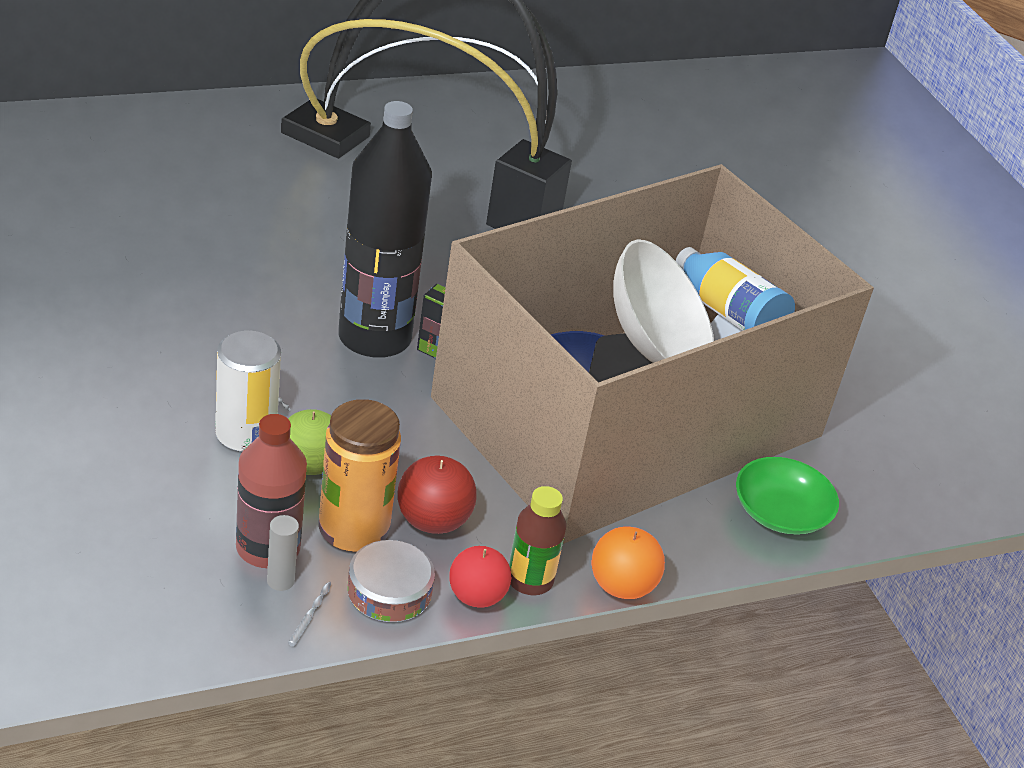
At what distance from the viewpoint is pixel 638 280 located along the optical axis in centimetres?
180.7

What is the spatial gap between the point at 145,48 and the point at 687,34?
32.86 inches

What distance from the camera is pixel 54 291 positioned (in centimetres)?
191.5

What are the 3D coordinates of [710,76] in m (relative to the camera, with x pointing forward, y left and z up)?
(2.524, -0.308, 0.477)

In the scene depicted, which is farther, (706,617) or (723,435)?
(706,617)

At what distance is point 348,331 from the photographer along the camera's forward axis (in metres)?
1.894

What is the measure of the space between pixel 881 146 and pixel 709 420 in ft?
2.863

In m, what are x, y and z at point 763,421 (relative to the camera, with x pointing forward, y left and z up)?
(1.802, -0.279, -0.042)

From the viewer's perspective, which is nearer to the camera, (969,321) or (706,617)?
(969,321)

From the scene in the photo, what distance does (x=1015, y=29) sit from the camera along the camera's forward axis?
11.099ft

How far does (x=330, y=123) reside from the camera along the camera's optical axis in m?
2.220

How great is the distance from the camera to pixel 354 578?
1592 millimetres

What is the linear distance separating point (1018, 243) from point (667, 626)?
0.917 meters

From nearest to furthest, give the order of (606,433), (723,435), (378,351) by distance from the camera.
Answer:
(606,433) → (723,435) → (378,351)

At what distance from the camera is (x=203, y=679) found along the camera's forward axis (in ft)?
4.975

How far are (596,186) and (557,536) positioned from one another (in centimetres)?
77.0

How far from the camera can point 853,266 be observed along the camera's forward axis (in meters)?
2.180
